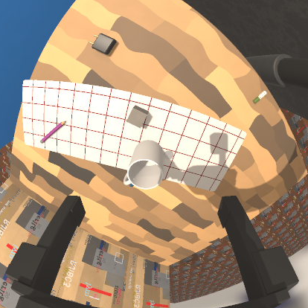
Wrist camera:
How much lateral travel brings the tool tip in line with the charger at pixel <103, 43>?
Left by 10.9 cm.

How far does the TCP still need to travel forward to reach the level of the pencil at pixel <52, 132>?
29.0 cm.

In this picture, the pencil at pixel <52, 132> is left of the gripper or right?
Left.

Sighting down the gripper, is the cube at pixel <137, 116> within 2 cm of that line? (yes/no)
No.

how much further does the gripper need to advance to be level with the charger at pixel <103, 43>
26.1 cm.

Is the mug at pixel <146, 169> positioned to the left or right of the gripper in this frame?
Left.

